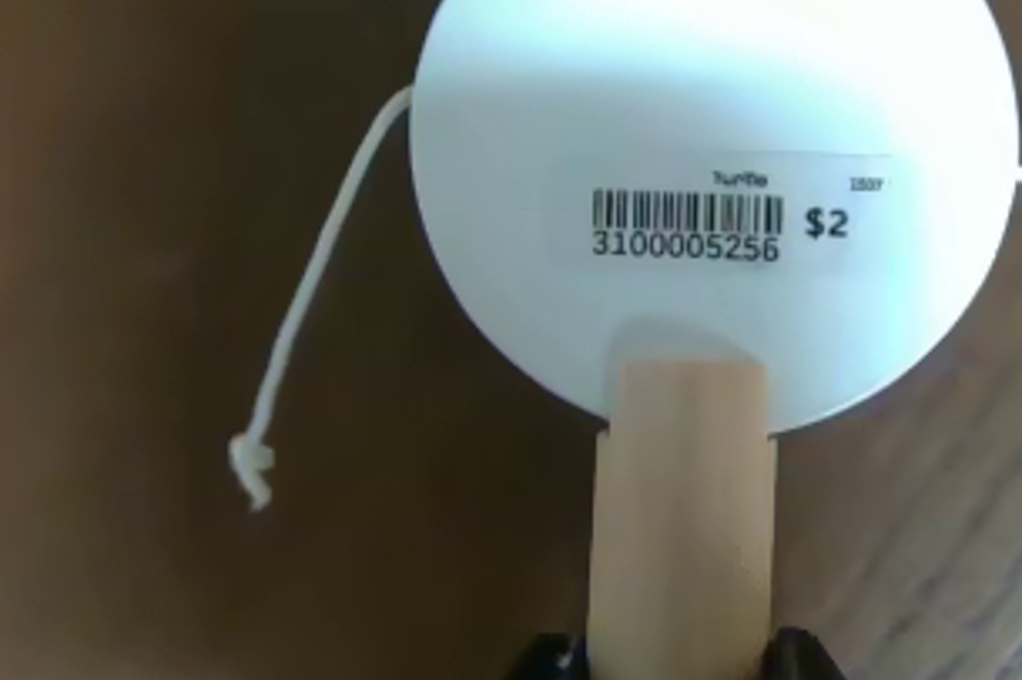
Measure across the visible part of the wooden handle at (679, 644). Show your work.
Physical size: about 1.4 cm
Edges: (586, 641), (761, 648)
Size in the image = sqrt((761 - 586)^2 + (648 - 641)^2) = 175 px
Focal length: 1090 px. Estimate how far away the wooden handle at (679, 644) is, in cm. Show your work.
Distance = focal length * physical size / size in the image = 1090 * 1.4 / 175 = 8.7 cm
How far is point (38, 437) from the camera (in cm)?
11.6
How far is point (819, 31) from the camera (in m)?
0.09
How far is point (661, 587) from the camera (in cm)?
8.7
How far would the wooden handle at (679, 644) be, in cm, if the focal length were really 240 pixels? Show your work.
Distance = focal length * physical size / size in the image = 240 * 1.4 / 175 = 1.9 cm
